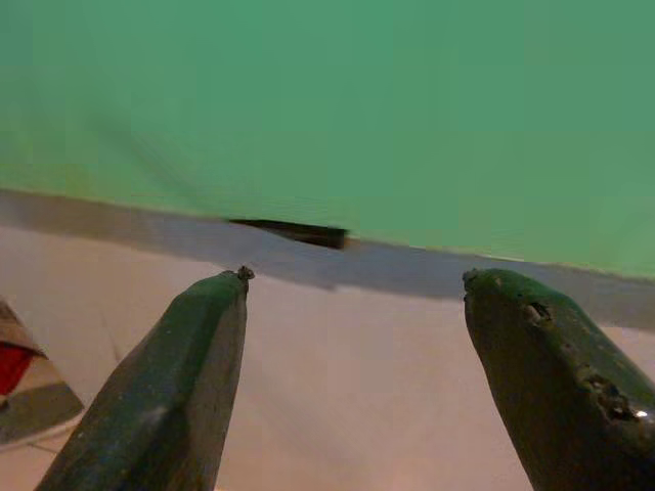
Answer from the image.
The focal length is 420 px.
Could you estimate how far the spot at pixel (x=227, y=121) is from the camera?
~23.0cm.
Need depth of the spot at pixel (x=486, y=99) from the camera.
~18.2cm.
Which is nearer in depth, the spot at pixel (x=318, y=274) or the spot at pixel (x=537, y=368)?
The spot at pixel (x=537, y=368).
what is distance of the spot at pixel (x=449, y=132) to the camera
~19.6cm.
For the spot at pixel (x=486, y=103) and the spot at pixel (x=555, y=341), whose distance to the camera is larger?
The spot at pixel (x=486, y=103).
